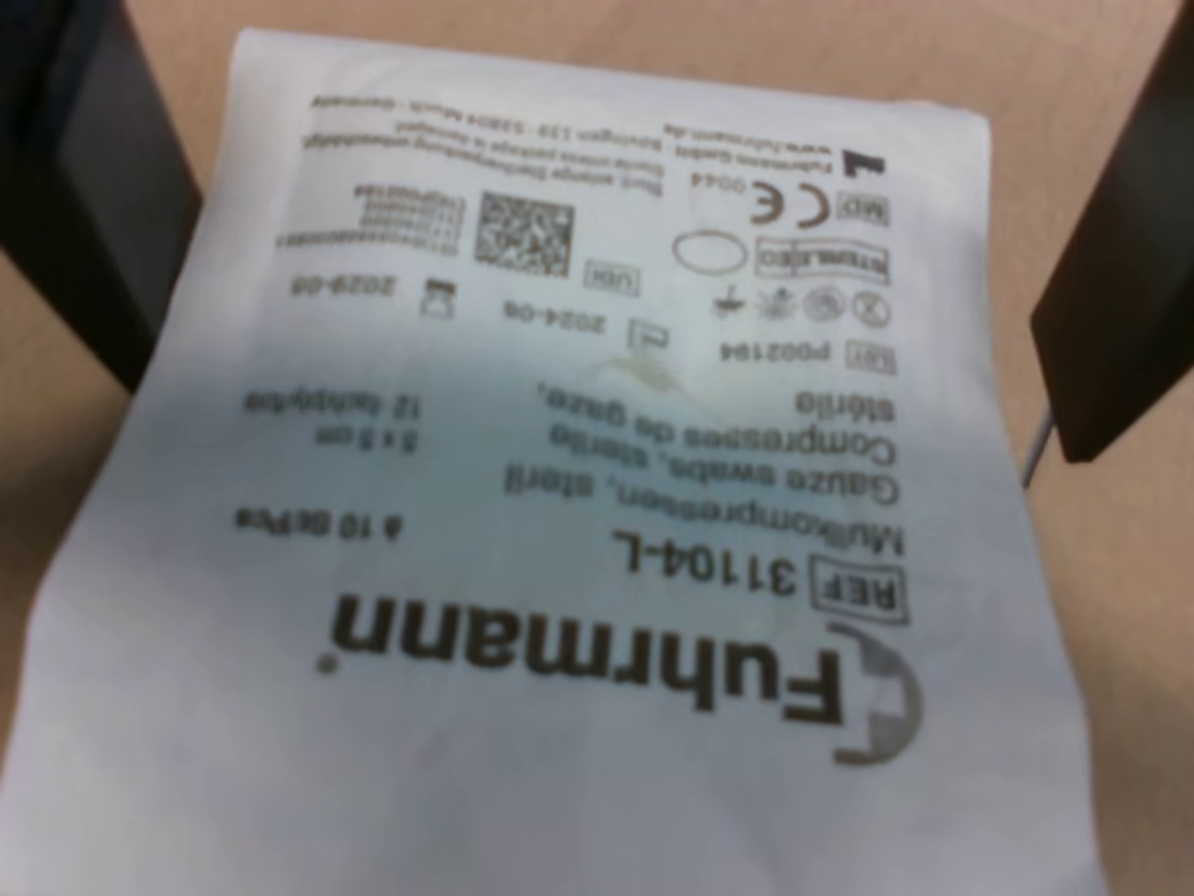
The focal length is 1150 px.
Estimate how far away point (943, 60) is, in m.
0.166
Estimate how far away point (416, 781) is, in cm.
7.2
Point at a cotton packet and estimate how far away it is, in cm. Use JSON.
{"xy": [560, 503], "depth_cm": 8.3}
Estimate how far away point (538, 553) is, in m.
0.081
